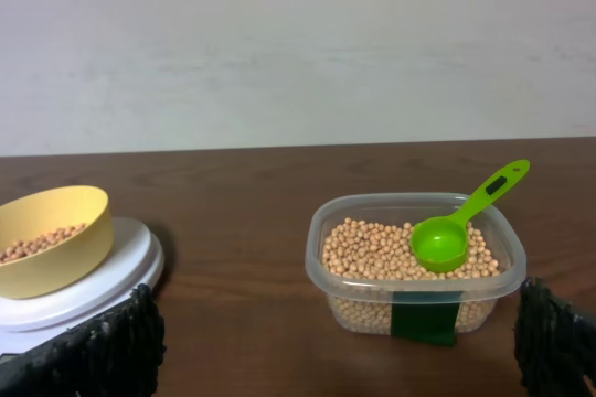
Question: lateral delta fingertips to the scale at (24, 321)
[A] right 0.238 metres [B] left 0.238 metres
Answer: B

Question: How far is the scoop at (439, 236) beyond where the jaws currently end, along the gripper axis?
[A] 0.251 metres [B] 0.179 metres
Answer: B

Question: Along the approach direction, how far is the scale at (24, 321) past the fingertips?
[A] 0.135 metres [B] 0.081 metres
Answer: A

Question: how far the yellow bowl at (68, 205) from gripper fingers
[A] 0.365 metres [B] 0.518 metres
Answer: A

